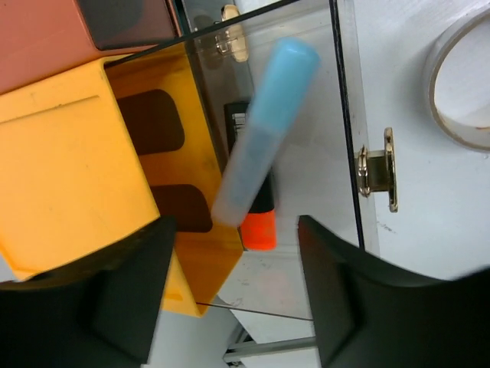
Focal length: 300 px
Q1. Which way should the end effector shift to line up with the light blue pen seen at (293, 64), left or right?
A. right
B. left
A1. A

Q2. Still short of the light blue pen after the jaws advance 3 cm straight ahead?
A. Yes
B. No
A2. A

